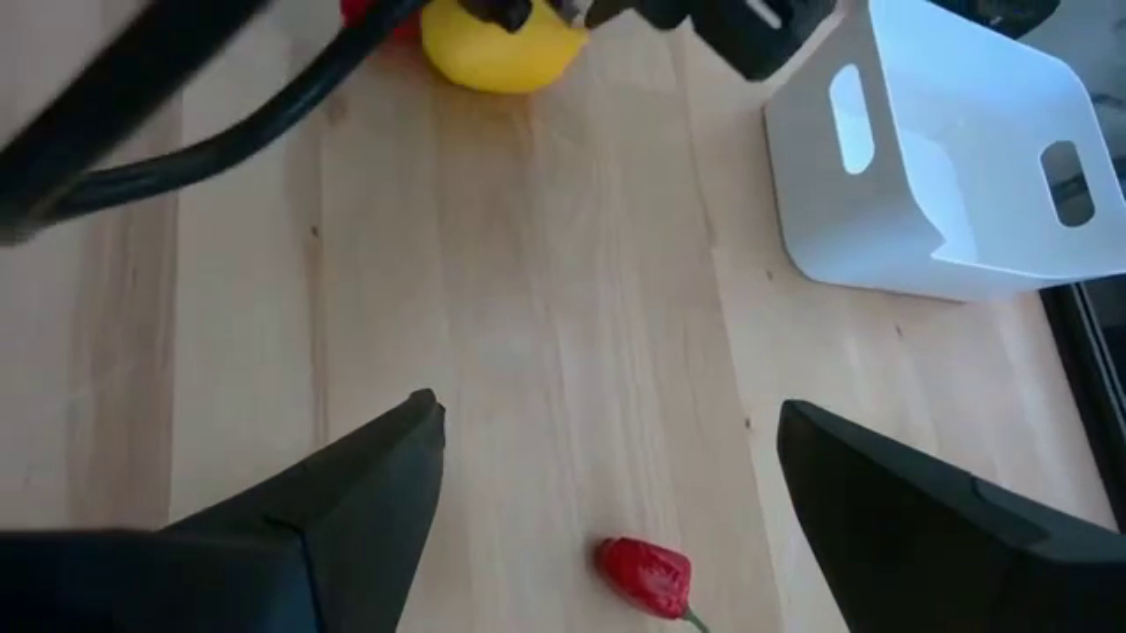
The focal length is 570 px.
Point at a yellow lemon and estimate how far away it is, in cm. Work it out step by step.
Position in the image: (495, 60)
Edges: (423, 46), (581, 46)
Apparent size = 581 - 423 = 158 px
True size: about 6.8 cm
Distance from the camera = focal length * true size / apparent size = 570 * 6.8 / 158 = 24.5 cm
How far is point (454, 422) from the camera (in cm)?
21.8
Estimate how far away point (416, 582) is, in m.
0.198
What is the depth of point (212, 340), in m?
0.192
